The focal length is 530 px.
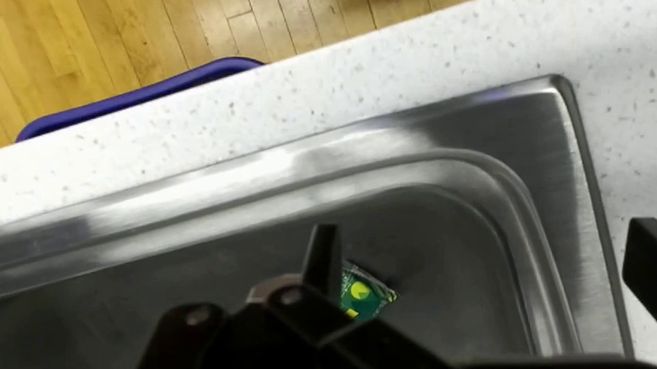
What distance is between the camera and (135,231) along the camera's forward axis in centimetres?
30.2

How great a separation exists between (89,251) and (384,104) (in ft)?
0.609

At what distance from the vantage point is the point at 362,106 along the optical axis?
0.261 metres

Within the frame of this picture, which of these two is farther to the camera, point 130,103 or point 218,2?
point 218,2

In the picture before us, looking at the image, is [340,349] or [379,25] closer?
[340,349]

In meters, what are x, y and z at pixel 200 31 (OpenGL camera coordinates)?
(-0.269, 0.325, -1.158)

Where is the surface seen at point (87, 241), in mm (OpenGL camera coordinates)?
(-132, -31, -308)

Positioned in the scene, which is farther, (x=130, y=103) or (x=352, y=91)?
(x=130, y=103)

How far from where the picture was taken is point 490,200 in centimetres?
26.5

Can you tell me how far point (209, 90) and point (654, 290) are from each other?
215mm

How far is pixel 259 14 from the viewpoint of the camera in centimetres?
112.5

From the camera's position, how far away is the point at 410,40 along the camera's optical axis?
24.8 centimetres

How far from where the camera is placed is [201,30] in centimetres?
115.6

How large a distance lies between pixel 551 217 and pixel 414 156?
0.250ft

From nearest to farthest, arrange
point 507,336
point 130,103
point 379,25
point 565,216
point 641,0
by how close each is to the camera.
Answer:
1. point 641,0
2. point 565,216
3. point 507,336
4. point 130,103
5. point 379,25

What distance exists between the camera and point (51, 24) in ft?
3.969

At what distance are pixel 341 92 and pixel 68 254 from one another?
182 millimetres

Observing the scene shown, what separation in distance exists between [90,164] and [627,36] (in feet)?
0.908

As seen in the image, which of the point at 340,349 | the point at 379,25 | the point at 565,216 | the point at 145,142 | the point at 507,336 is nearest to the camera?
the point at 340,349

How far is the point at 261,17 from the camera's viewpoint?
44.36 inches

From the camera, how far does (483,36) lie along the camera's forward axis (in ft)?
0.791

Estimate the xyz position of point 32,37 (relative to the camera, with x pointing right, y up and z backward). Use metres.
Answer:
(-0.639, 0.321, -1.226)

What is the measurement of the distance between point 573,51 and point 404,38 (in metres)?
0.079
